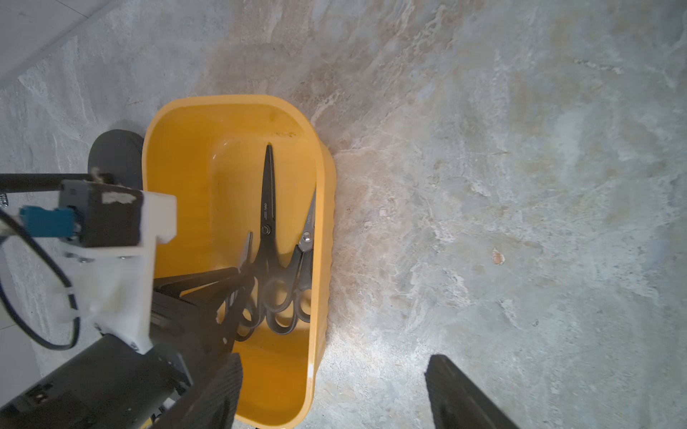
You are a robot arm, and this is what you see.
Prompt: How far left or right should I steer the arm to line up with the shallow mustard-yellow plastic storage box at (208, 136) in centimetres?
Response: left 12.6

Prompt: How far does the TCP still need to travel forward to reach the level of the shallow mustard-yellow plastic storage box at (208, 136) in centimetres?
Response: 18.8

Prompt: on the wrist cam picture how far up or down is the shallow mustard-yellow plastic storage box at (208, 136) from where the fingers aim
Measure in centimetres.
Response: up 5.6

